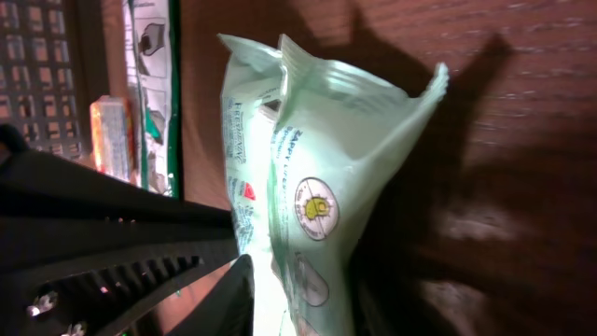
**Question:** If a cloth is pulled across the picture starting from the left edge, which gets covered first: the package at pixel (150, 15) or the pale teal wipes packet at pixel (351, 124)?
**Answer:** the package

**Question:** In the image, which direction should the package at pixel (150, 15) be nudged to increase its distance from the pale teal wipes packet at pixel (351, 124), right or left?
**Answer:** left

**Question:** When a scanner sweeps this picture from top to bottom, does it reach the pale teal wipes packet at pixel (351, 124) later than the package at pixel (150, 15)?
**Answer:** yes

